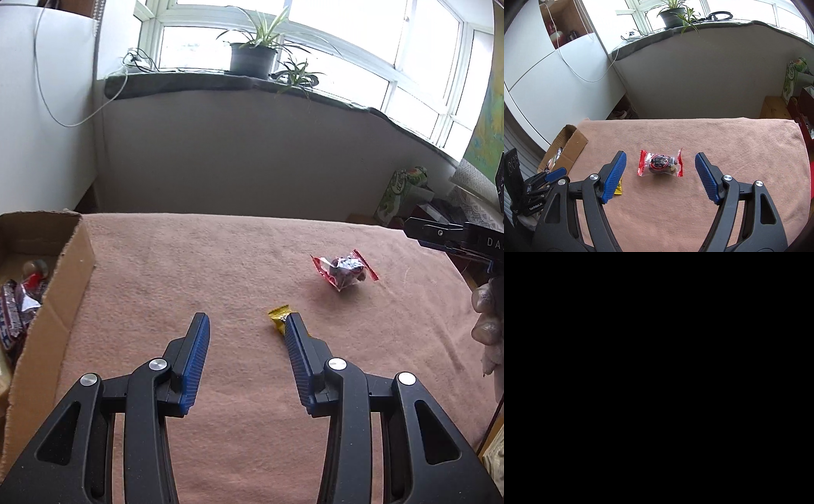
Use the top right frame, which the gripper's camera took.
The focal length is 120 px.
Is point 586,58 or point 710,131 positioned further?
point 586,58

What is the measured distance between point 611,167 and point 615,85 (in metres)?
0.77

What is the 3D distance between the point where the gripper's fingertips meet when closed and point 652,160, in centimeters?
8.0

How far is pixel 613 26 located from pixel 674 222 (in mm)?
1080

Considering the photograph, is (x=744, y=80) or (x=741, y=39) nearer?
(x=741, y=39)

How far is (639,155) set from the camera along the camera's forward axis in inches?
9.99

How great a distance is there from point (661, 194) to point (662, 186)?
16mm

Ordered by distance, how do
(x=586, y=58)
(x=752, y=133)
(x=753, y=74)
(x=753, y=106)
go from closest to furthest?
(x=752, y=133) < (x=753, y=74) < (x=586, y=58) < (x=753, y=106)

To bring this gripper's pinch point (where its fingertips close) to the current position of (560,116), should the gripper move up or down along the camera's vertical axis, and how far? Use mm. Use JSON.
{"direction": "up", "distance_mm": 66}

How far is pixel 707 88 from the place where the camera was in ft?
2.07

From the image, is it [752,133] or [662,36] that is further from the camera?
[662,36]

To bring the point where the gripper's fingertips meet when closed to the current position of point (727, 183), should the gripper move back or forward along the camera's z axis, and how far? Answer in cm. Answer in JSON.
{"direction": "back", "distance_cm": 6.5}

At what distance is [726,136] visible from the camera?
211 mm

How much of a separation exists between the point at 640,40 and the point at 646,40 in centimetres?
3.5

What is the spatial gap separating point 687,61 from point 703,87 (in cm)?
17.8

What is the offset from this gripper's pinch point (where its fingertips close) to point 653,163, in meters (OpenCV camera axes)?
(-0.011, 0.034, 0.068)

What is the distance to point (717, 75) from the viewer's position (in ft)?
1.81

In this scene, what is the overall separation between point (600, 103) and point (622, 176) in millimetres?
553

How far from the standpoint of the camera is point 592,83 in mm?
587

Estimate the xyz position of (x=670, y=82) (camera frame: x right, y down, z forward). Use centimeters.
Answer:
(6.7, -23.7, 68.6)

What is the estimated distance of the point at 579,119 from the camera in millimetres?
519

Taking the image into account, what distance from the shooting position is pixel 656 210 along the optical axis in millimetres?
161

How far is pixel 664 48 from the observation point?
1.756 feet

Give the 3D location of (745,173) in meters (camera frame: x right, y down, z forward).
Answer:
(0.143, 0.085, 0.149)

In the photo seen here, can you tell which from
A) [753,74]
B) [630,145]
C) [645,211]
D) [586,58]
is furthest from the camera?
[586,58]

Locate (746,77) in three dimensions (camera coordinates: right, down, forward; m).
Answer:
(0.476, -0.246, 0.493)
